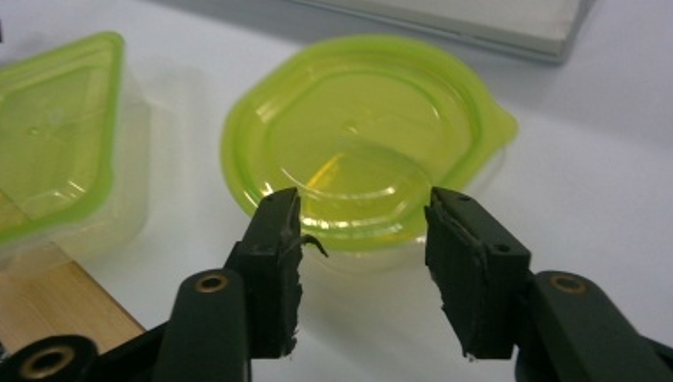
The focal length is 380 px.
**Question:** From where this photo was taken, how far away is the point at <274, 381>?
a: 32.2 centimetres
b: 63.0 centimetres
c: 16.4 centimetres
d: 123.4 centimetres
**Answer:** c

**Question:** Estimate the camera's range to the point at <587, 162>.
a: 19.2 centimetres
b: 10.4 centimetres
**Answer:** a

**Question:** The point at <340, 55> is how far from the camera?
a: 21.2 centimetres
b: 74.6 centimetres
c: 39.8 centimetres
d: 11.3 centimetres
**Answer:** a

